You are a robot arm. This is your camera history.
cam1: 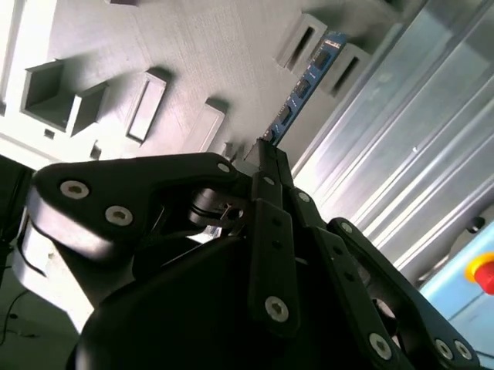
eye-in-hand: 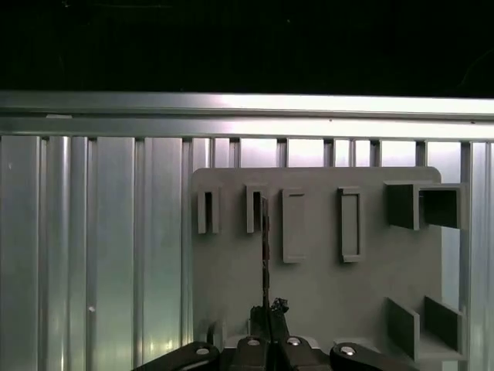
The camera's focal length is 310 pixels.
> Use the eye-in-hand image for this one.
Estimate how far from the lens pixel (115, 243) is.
About 10 in.
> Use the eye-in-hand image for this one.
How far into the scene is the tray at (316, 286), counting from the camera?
About 10 in.
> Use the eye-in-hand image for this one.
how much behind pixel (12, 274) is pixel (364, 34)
About 30 in.
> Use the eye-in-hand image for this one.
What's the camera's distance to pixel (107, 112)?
About 10 in.
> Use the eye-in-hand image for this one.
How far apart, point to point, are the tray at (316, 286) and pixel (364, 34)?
About 41 in.
